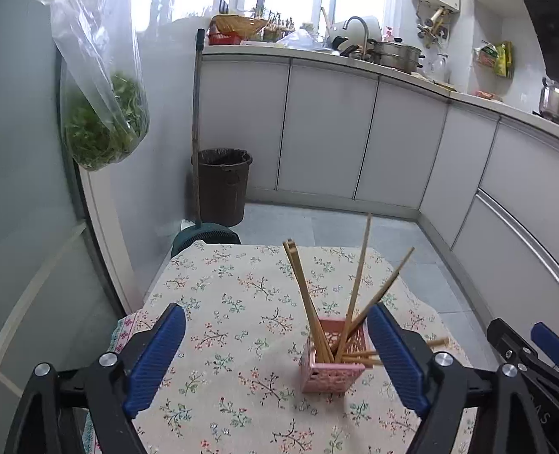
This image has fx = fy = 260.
<question>Distance of the point at 152,361 from the lens (metres)?</question>
<answer>0.071m</answer>
<question>What distance is the floral-print tablecloth near 236,426 from the camera at (metres)?</question>
<answer>0.262m</answer>
<question>Estimate the camera's range to the point at 399,227. Report lengths in metres.</question>
<answer>1.308m</answer>
<question>In this image, is the point at 451,191 over 0.52m away from the camera? Return a boolean.</question>
<answer>true</answer>
